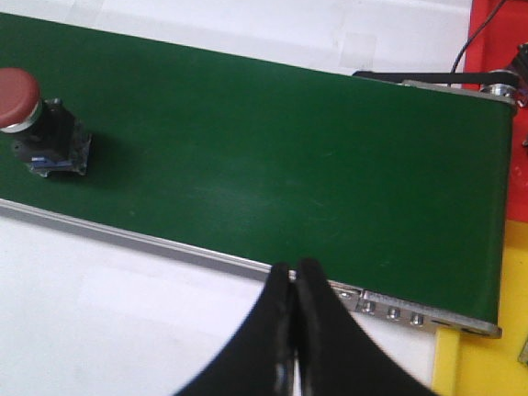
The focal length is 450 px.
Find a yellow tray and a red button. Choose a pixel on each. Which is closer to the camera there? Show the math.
Yellow tray: pixel (478, 370), depth ≈ 30.6 cm
Red button: pixel (19, 87), depth ≈ 24.9 cm
Comparison: 24.9 < 30.6
Answer: red button
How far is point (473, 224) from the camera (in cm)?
27.9
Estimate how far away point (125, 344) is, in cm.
33.0
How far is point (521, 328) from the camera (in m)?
0.316
